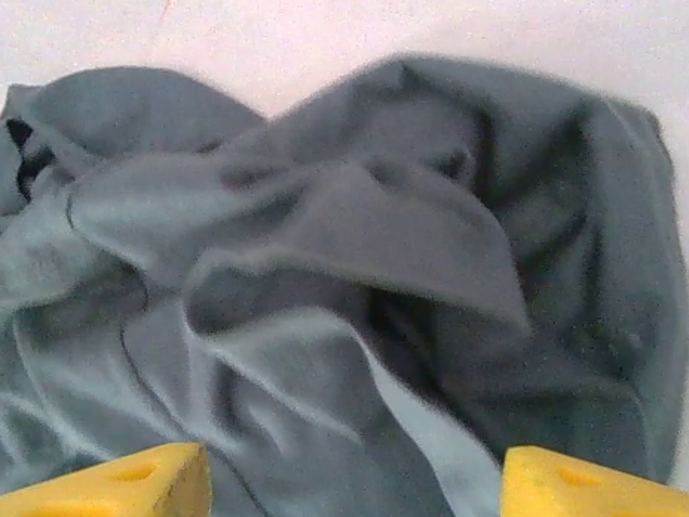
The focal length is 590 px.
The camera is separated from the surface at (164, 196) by 187 mm.
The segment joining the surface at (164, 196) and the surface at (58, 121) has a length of 162 mm.
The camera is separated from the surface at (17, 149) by 328 mm.
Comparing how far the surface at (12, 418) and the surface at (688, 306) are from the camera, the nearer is the surface at (688, 306).
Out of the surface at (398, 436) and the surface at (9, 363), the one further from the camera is the surface at (9, 363).
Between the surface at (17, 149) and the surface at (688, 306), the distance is 336 mm.
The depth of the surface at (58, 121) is 309 mm.
